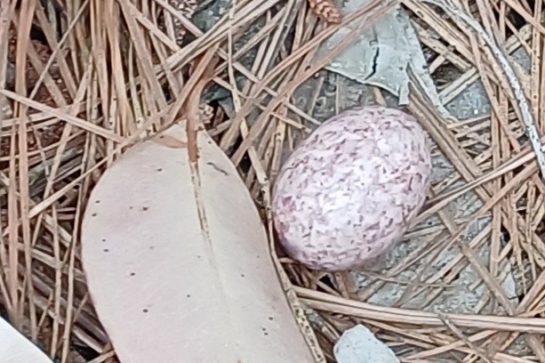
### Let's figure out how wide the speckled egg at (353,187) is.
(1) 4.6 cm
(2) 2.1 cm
2

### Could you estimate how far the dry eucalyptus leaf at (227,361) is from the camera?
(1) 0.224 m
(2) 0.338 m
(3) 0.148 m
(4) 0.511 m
1

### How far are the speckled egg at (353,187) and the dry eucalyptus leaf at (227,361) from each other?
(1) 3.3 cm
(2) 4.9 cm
1

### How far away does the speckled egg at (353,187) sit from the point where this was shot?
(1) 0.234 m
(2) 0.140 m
1

